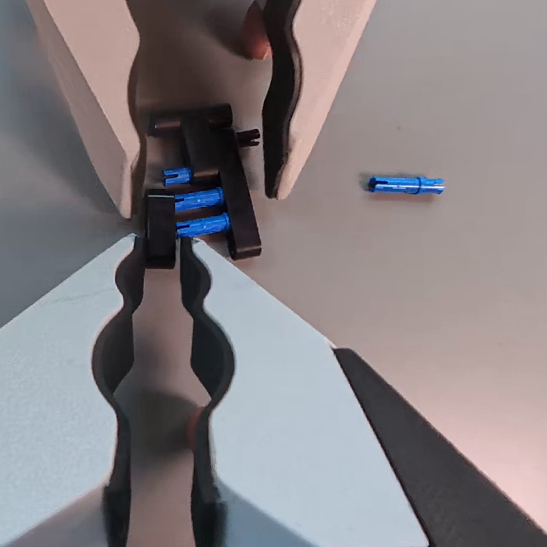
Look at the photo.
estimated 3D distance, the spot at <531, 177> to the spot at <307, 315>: 9.8cm.
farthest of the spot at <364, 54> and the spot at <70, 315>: The spot at <364, 54>.
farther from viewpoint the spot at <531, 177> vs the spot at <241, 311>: The spot at <531, 177>.
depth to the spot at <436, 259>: 19.0cm.
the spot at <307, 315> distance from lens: 16.9cm.
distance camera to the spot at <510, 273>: 20.0cm.
